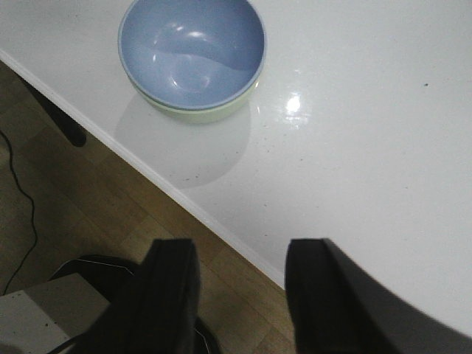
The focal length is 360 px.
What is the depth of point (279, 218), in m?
0.345
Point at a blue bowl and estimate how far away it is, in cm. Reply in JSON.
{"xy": [192, 54], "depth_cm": 39.2}
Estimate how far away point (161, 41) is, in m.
0.381
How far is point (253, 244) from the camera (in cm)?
33.6
